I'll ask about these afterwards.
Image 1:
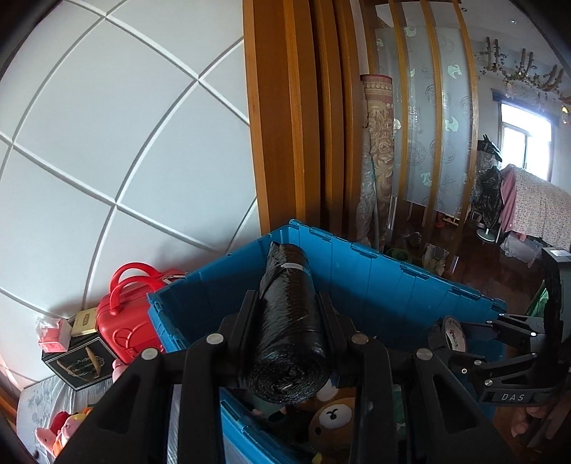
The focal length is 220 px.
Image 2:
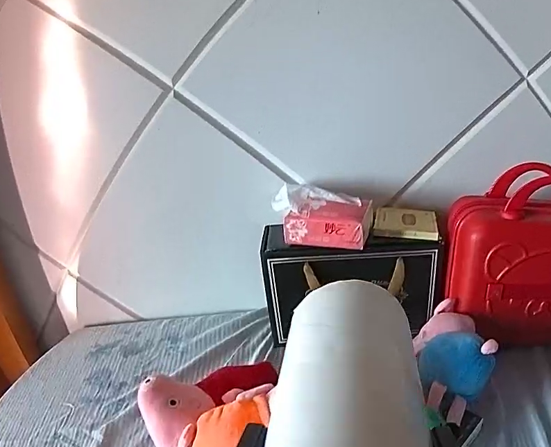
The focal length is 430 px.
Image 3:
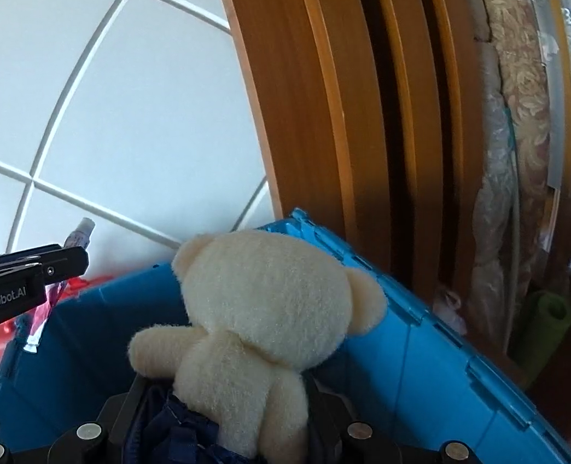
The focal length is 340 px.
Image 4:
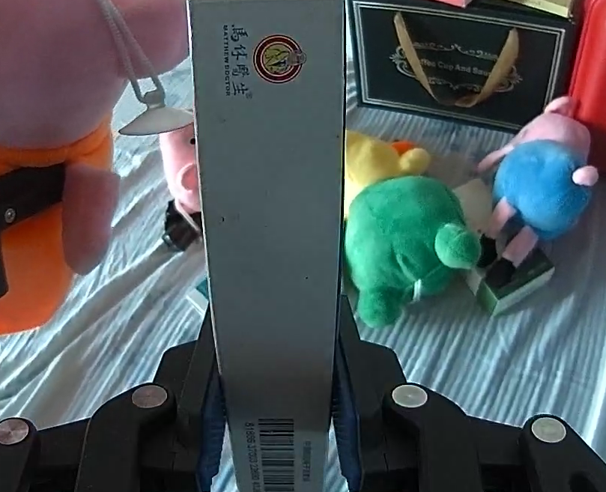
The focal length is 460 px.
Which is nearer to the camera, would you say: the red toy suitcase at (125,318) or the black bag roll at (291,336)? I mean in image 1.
black bag roll
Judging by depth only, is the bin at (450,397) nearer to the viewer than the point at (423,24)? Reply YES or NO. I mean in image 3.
YES
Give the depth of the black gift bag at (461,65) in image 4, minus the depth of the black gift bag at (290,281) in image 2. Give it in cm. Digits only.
-14.1
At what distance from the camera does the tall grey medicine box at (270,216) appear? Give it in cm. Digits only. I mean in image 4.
7.6
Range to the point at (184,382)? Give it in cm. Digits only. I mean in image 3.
7.9
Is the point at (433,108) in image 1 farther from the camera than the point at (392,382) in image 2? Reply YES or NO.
YES
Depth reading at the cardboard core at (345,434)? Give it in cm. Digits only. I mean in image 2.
8.3
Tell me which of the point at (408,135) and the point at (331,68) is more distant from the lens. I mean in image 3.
point at (408,135)
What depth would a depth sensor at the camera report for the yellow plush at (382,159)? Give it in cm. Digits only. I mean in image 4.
43.9
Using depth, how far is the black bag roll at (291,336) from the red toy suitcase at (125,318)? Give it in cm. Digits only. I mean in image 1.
51.1
